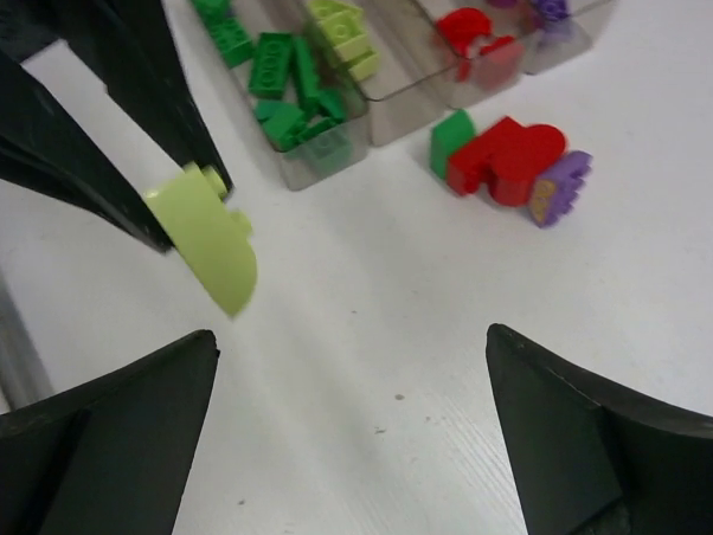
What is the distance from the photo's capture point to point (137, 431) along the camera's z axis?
10.0cm

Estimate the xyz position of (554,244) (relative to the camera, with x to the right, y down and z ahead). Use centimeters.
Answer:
(15.6, -1.8, 36.4)

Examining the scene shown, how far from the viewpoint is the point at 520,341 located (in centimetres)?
12.2

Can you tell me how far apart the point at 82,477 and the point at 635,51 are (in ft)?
1.681

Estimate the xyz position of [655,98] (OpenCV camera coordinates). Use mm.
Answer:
(263, -148, 404)

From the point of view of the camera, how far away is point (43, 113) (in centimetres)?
12.8

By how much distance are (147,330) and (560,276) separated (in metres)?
0.319

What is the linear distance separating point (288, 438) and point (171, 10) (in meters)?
0.421

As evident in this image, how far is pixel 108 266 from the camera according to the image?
14.82 inches

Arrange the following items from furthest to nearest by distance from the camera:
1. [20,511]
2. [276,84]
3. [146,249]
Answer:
[276,84] > [146,249] > [20,511]

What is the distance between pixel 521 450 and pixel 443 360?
0.744ft

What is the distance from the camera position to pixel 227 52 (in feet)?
1.358

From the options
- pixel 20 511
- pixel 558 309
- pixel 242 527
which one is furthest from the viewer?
pixel 558 309

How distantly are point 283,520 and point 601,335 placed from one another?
0.856 ft

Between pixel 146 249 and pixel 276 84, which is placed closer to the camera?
pixel 146 249

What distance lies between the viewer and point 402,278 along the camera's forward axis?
361 millimetres

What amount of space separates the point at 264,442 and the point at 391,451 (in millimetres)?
89

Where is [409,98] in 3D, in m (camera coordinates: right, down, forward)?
(0.040, -0.128, 0.357)

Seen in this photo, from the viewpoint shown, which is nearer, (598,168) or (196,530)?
(196,530)

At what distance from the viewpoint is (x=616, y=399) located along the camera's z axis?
0.084 m

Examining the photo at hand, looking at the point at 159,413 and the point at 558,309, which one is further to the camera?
the point at 558,309

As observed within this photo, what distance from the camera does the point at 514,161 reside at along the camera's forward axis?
34.5 centimetres

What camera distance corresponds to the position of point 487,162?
0.353 meters
